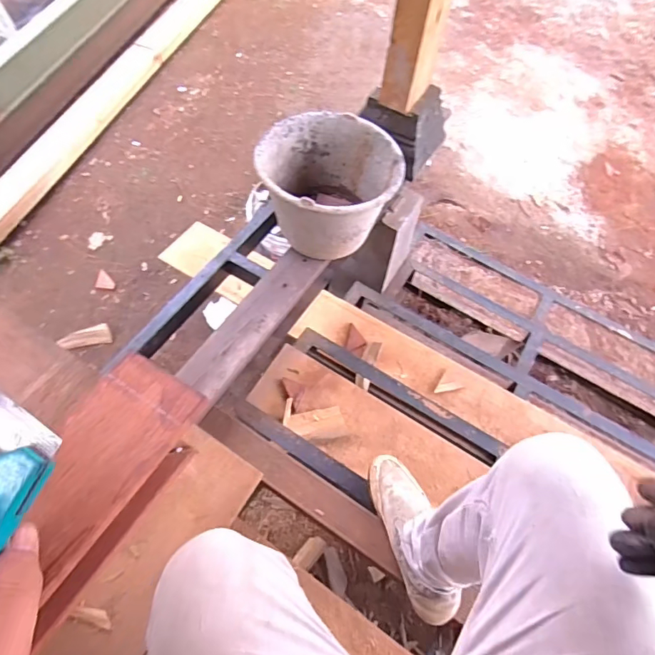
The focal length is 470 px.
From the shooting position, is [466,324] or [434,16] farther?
[466,324]

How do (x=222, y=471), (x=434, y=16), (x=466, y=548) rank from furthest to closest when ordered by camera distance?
(x=434, y=16), (x=222, y=471), (x=466, y=548)

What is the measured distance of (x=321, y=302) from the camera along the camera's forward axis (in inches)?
53.50

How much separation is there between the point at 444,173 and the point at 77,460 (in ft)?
6.672

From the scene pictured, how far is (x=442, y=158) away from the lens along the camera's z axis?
6.805 feet

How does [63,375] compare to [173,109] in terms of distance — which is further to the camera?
[173,109]

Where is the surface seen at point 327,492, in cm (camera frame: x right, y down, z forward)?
(-0.1, 30.7, 86.5)

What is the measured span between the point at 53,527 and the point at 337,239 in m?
0.752

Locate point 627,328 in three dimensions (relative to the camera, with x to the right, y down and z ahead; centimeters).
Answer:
(112.0, 0.4, 173.8)

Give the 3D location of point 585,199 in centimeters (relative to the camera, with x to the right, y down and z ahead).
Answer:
(111.2, -55.2, 200.8)

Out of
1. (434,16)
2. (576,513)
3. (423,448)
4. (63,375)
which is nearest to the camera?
(63,375)

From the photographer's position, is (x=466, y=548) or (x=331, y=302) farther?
(x=331, y=302)

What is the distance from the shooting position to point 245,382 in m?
1.099

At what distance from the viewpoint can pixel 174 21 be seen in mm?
2222

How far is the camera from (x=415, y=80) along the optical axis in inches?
37.32

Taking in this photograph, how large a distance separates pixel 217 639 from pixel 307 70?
235.2 cm

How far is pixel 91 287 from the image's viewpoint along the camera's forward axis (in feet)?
5.641

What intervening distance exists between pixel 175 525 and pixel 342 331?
0.741 metres

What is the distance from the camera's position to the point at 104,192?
1882mm

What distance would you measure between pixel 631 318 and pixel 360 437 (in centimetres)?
133.0

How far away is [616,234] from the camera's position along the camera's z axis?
76.91 inches

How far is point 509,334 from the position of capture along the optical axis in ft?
5.514

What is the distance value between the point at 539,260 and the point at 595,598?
5.594 ft
